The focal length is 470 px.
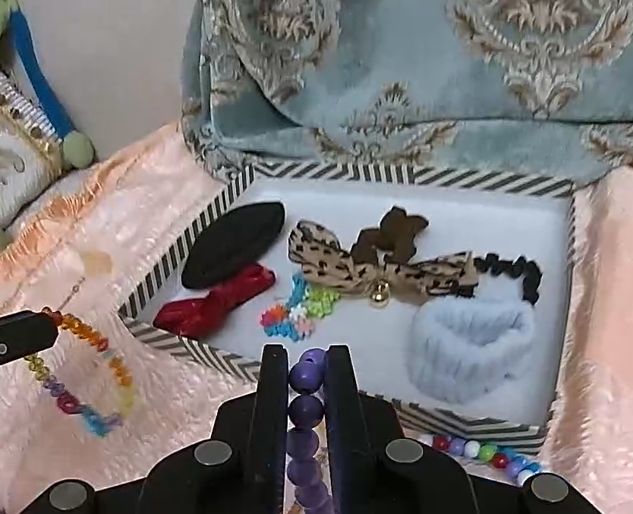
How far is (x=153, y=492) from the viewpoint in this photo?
6.7 centimetres

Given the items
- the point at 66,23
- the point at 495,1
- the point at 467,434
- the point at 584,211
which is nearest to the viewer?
the point at 467,434

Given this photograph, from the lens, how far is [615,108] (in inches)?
15.33

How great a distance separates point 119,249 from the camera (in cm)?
52.0

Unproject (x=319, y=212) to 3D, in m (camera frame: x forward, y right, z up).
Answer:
(0.455, 0.003, 0.043)

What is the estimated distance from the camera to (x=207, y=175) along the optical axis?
592mm

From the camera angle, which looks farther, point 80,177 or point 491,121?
point 80,177

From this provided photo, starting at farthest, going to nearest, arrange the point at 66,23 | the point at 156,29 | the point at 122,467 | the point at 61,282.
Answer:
1. the point at 66,23
2. the point at 156,29
3. the point at 61,282
4. the point at 122,467

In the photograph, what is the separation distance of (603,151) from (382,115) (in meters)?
0.245

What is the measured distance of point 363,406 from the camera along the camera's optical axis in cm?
9.8

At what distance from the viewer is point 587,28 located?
1.219 ft

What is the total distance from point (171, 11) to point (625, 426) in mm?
728

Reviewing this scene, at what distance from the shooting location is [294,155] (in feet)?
1.803

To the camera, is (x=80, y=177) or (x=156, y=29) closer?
(x=156, y=29)

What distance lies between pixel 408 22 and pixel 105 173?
0.509m

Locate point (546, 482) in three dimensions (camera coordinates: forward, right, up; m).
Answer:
(0.069, 0.041, -0.040)

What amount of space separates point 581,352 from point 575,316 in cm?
3.6

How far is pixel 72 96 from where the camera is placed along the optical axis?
0.797m

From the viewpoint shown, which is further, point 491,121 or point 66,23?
point 66,23

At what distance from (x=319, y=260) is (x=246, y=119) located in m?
0.308

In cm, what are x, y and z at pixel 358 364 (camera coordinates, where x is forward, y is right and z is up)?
(31.4, 2.9, -7.3)

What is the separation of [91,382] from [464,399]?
29.4 cm

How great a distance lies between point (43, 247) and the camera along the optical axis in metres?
0.555
